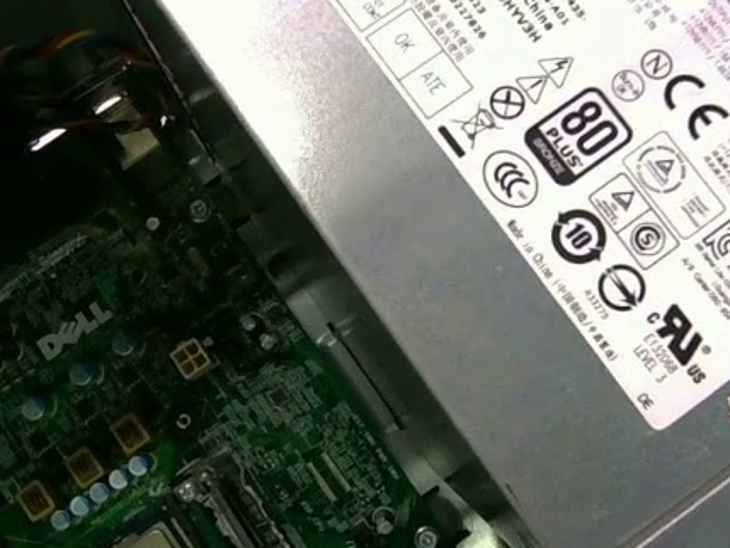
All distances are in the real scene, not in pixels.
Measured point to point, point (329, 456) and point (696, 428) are 0.151m apart.
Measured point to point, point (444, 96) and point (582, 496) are 0.053m apart.
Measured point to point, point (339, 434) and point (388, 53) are 0.154m apart.
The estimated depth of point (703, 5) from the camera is 0.091m.
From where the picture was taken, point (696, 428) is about 0.082m away.
